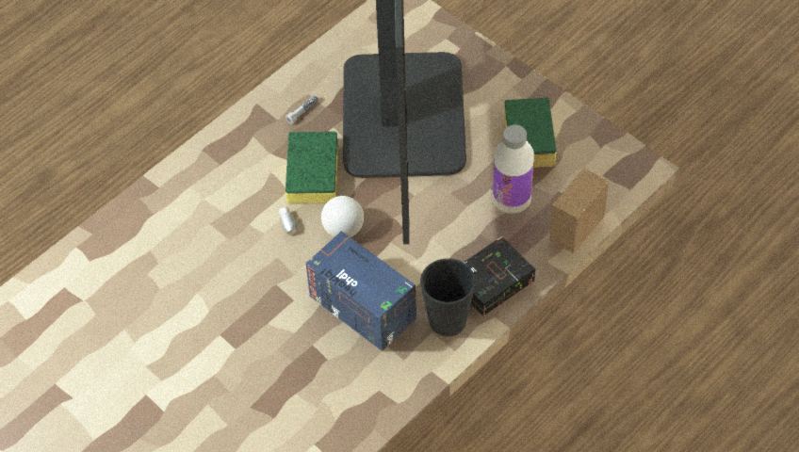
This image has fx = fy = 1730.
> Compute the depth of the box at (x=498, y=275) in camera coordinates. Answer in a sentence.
The camera is 2.24 meters from the box at (x=498, y=275).
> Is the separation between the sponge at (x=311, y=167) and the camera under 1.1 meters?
Nope.
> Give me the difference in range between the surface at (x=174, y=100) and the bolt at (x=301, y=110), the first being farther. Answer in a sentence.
It's 0.82 meters deeper.
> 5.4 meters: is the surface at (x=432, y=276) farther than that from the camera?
Nope.
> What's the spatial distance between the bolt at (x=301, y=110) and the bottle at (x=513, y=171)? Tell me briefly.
Best guess: 0.35 meters.
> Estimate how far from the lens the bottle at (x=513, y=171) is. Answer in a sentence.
The camera is 2.26 meters from the bottle at (x=513, y=171).
